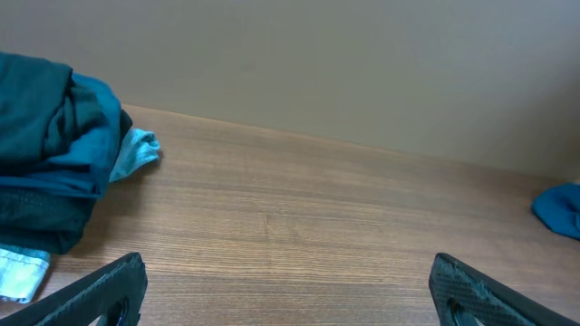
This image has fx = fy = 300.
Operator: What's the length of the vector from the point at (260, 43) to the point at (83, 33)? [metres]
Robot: about 0.295 metres
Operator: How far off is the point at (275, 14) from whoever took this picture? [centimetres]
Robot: about 50.9 centimetres
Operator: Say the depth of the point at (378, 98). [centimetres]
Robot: about 62.4 centimetres
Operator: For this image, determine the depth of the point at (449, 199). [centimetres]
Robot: about 55.7 centimetres
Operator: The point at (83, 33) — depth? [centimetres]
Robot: about 48.7 centimetres
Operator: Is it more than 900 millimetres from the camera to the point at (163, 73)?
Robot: no
